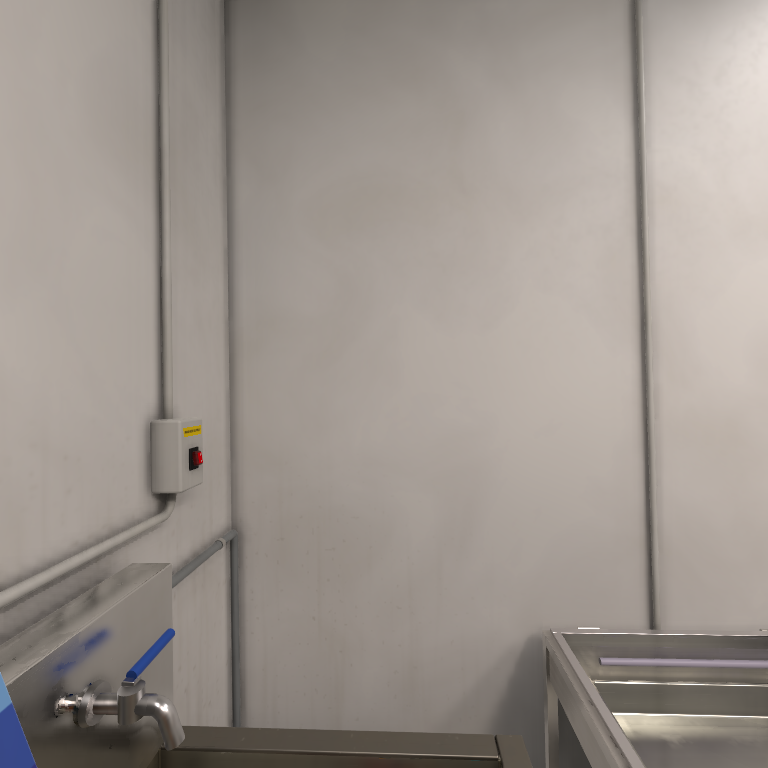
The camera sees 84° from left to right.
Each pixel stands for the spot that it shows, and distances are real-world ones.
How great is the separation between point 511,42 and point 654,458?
1167mm

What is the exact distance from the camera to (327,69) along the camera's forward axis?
3.834ft

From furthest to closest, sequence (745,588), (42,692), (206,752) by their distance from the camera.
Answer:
(745,588), (206,752), (42,692)

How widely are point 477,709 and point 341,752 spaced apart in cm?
65.0

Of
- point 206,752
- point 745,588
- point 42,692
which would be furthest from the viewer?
point 745,588

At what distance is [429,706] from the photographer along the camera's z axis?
1127 mm

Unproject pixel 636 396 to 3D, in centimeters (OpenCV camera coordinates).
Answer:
(66.2, 3.3, 110.7)

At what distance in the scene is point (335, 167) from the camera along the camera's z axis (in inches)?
45.80

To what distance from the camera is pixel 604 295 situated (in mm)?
1115

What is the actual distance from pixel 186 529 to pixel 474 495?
0.71m

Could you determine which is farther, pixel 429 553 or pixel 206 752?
pixel 429 553

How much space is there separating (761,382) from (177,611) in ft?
4.93

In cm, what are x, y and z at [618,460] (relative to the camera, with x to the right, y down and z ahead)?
(61.5, 20.0, 110.7)

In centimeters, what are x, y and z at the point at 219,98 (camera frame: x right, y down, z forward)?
(-44.7, -77.5, 114.7)

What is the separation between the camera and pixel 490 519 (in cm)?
112.5

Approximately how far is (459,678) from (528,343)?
910 millimetres

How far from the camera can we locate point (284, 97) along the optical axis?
1175mm

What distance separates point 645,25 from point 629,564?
1.42 metres

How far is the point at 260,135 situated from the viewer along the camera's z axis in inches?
46.35

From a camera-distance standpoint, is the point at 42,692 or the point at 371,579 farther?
the point at 371,579

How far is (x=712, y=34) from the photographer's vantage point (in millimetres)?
1108

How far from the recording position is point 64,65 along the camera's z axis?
2.045ft

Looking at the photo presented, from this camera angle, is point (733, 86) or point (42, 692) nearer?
point (42, 692)
